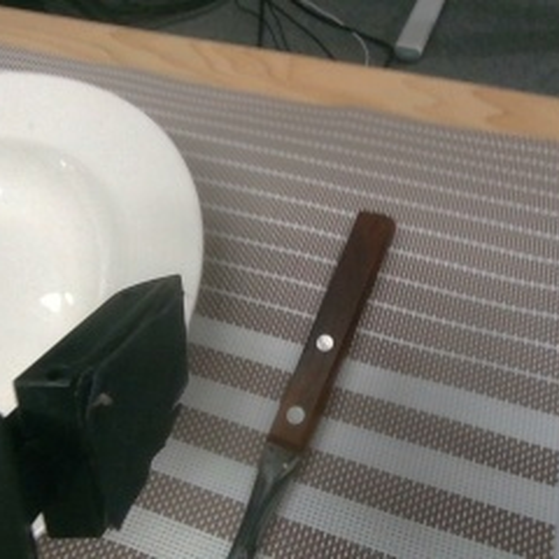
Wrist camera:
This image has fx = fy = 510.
quick one: does the brown-and-white striped woven placemat at (427, 480) move right or left to get to the plate at (19, 203)? Answer: left
Is the handle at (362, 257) on the right-hand or left-hand side of the plate at (19, 203) in this picture? Answer: right
Is the handle narrow enough for the fingers, given they open to 2.5 centimeters? Answer: Yes
